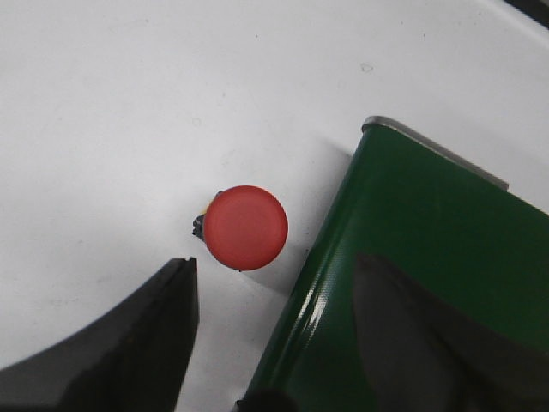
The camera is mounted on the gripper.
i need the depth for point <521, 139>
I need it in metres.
0.317 metres
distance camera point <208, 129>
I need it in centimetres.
26.8 centimetres
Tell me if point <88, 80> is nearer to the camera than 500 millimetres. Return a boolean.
True
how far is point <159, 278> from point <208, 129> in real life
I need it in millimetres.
175 millimetres
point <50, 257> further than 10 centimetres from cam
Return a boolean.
True
